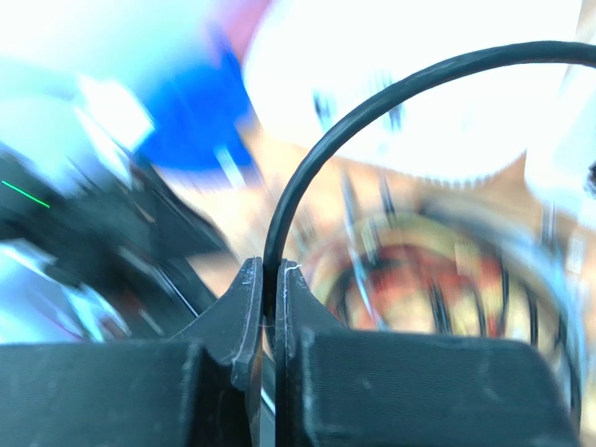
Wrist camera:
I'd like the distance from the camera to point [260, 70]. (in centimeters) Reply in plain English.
That's 56.4 cm.
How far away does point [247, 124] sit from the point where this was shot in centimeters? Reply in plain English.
Somewhere near 64.3 cm.
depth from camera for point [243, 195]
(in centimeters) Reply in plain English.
Its depth is about 58.4 cm.
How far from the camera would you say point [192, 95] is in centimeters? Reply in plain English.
Looks like 65.5 cm.
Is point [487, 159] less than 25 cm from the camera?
Nope
